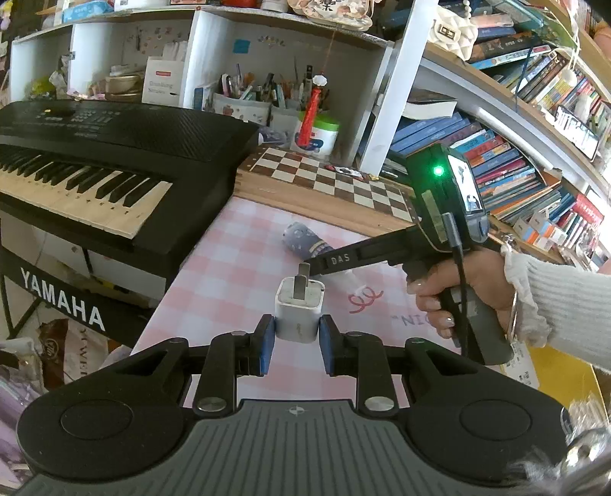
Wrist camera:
[request] Range to the black Yamaha keyboard at (95, 160)? No need to be exact.
[reply] 14 in.
[request] What depth would a depth sensor at the camera report for the pink checked desk at (229, 282)? No need to be exact.
[reply] 11 in.
[request] Compared with the spot at pixel (468, 372), is the spot at pixel (376, 299) closer to the camera? (yes/no)
[reply] No.
[request] What's the distance to the spot at pixel (233, 188) from the camera position? No need to be exact.
[reply] 16 in.
[request] What is the depth value of the spot at pixel (262, 139)? No need to be exact.
[reply] 22 in.
